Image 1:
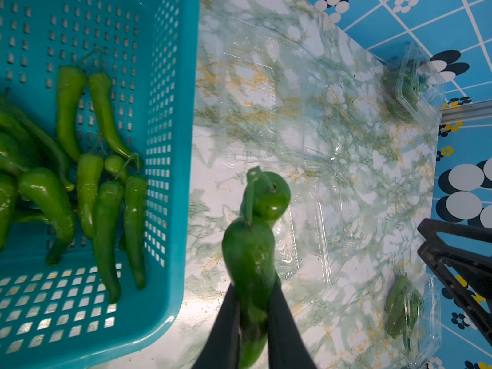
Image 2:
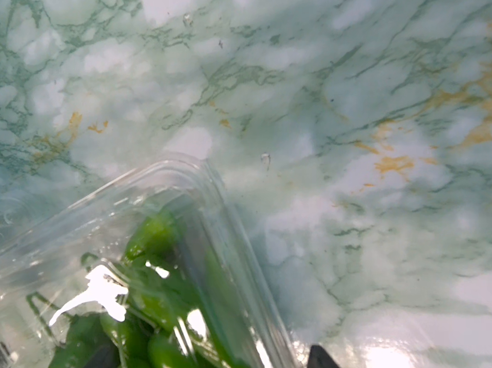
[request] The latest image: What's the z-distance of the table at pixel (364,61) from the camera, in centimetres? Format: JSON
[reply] {"estimate_cm": 13.5}
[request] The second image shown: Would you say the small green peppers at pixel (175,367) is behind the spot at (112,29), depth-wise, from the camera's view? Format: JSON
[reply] {"estimate": false}
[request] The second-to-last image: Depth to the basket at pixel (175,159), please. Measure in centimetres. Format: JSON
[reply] {"estimate_cm": 17.9}
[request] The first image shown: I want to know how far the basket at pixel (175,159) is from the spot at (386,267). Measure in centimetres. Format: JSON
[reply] {"estimate_cm": 58.2}
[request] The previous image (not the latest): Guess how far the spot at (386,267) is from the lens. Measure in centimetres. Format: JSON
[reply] {"estimate_cm": 52.6}
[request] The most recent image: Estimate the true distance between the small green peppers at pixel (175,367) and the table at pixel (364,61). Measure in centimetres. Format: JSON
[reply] {"estimate_cm": 14.0}
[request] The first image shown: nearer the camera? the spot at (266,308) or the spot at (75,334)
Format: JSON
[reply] {"estimate": "spot at (266,308)"}
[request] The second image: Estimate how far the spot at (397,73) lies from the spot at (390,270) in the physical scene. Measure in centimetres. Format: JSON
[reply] {"estimate_cm": 7.6}
